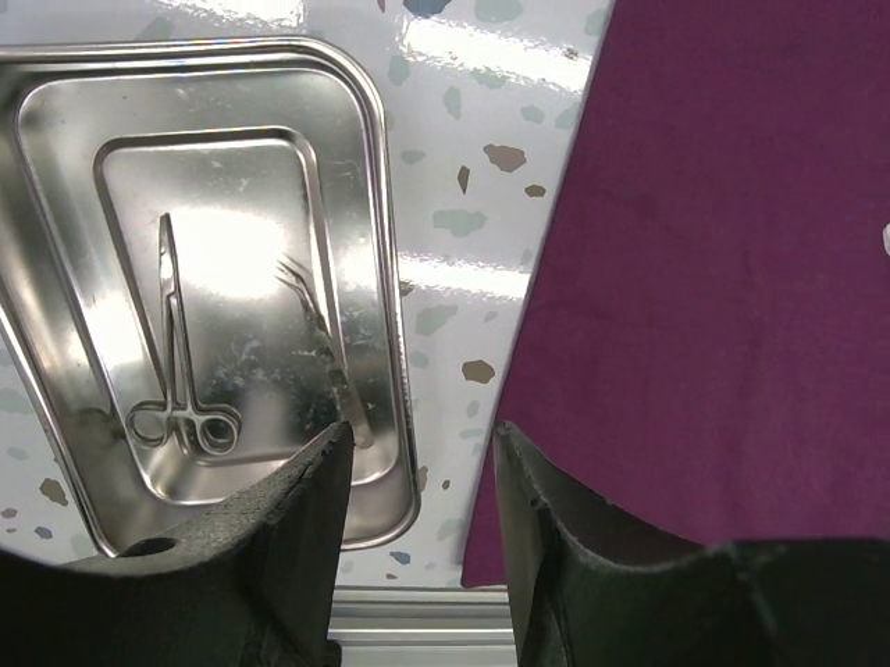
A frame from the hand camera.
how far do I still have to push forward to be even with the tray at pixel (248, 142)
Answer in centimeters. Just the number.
14.2
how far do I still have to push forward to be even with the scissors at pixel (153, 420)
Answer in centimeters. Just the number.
7.8
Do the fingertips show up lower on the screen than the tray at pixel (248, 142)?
yes
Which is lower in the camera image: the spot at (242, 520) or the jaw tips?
the spot at (242, 520)
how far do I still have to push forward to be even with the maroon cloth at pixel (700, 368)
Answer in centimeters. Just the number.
11.7
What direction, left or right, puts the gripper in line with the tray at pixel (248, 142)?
left
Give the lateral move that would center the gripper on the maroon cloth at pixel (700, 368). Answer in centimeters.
right 15.5
